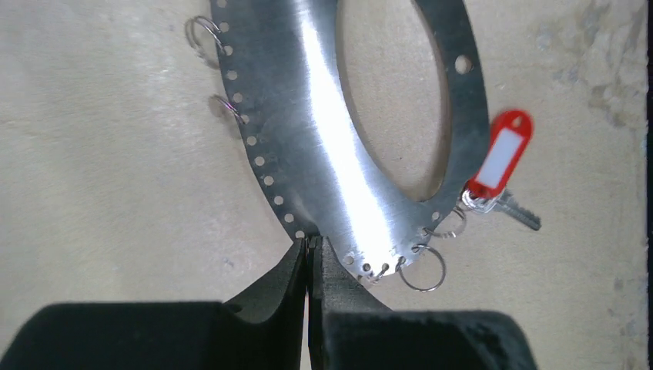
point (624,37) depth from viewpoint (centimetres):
17
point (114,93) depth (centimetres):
15
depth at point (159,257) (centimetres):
18
